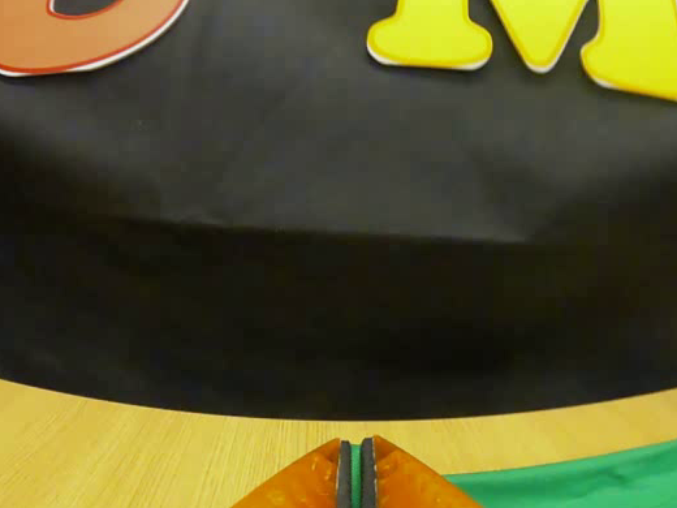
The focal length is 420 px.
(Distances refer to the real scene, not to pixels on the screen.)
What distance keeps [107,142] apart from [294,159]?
6.30 inches

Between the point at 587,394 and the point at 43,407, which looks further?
the point at 587,394

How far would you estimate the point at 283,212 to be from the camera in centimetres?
31.9

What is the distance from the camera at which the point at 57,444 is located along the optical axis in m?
0.239

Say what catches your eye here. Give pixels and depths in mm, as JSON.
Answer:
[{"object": "desk", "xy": [61, 496], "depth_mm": 188}]

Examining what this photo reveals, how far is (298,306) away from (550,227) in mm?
228

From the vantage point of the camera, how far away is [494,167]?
0.319m

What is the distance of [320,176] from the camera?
316 millimetres

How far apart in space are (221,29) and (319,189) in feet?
0.581

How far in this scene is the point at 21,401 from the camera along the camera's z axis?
0.897 ft

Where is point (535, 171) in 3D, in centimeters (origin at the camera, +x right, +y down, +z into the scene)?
(16.6, -7.8, 31.7)

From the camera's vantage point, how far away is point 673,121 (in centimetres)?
30.2

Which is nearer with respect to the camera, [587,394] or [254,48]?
[254,48]

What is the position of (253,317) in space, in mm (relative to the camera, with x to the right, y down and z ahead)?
(-71, 60, 340)

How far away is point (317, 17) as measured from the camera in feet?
0.966

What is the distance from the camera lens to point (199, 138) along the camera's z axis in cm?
30.5

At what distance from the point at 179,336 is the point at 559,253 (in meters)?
0.346
